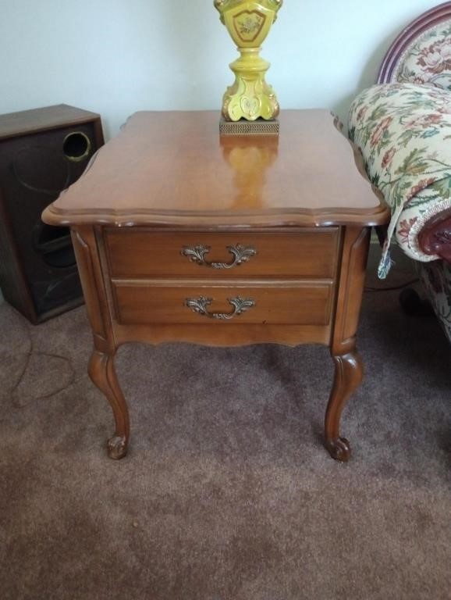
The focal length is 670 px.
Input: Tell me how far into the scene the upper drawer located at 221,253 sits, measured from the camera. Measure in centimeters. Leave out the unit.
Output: 115.9
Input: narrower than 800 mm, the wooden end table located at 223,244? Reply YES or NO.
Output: YES.
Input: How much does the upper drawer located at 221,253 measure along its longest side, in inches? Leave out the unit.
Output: 15.5
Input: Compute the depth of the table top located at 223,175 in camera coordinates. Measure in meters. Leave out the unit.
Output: 1.238
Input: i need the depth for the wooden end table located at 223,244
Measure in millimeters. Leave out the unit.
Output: 1148
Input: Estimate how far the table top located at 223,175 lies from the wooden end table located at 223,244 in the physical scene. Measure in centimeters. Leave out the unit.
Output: 16.1
